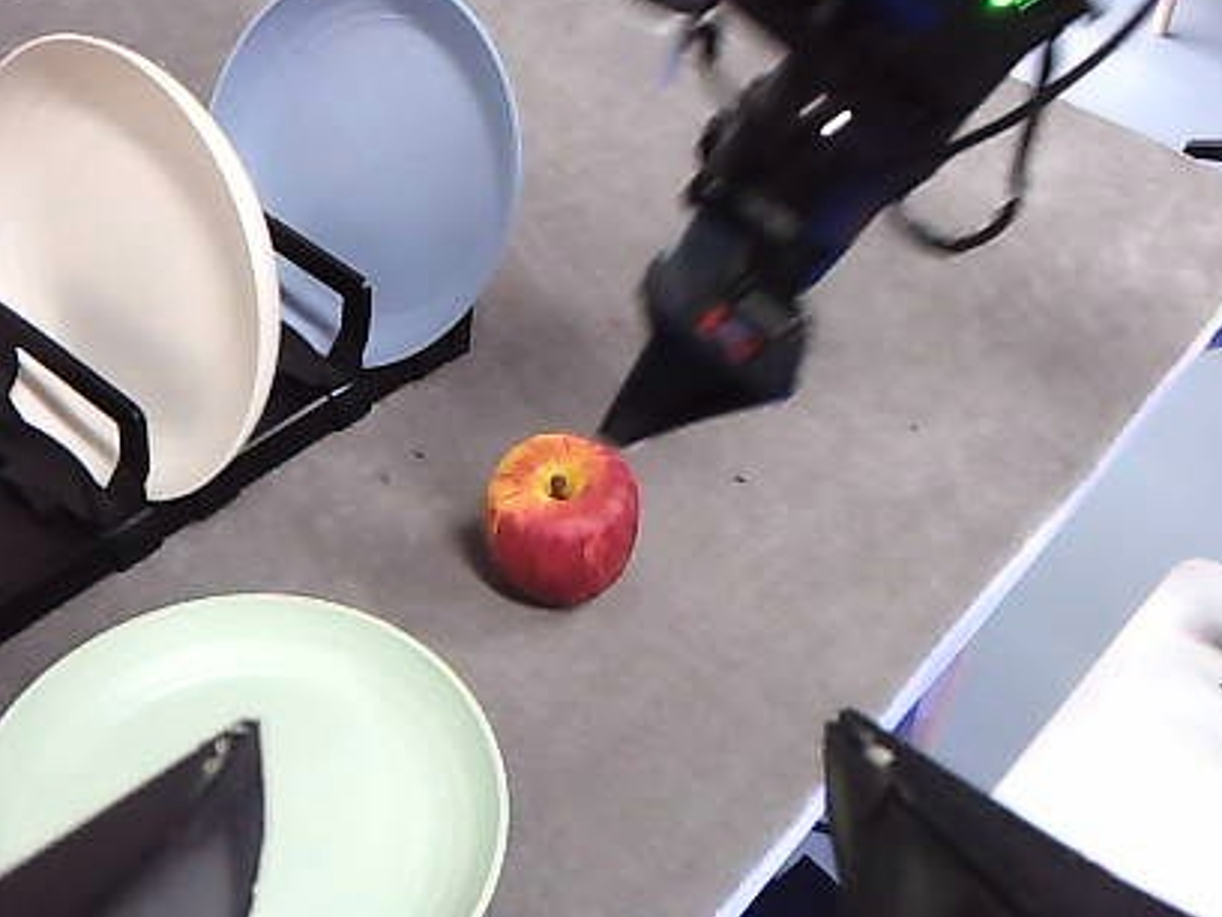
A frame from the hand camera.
Not the length, the width: how wide is the apple at (561,498), in inches? Format: JSON -> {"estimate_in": 2.6}
Depth check: which is nearer the camera, the apple at (561,498) or the blue plate at (366,109)? Format: JSON -> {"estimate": "apple"}
How far would I have to move to get from the apple at (561,498) to the blue plate at (366,109) in a straight line, in inches? Format: JSON -> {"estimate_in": 9.6}
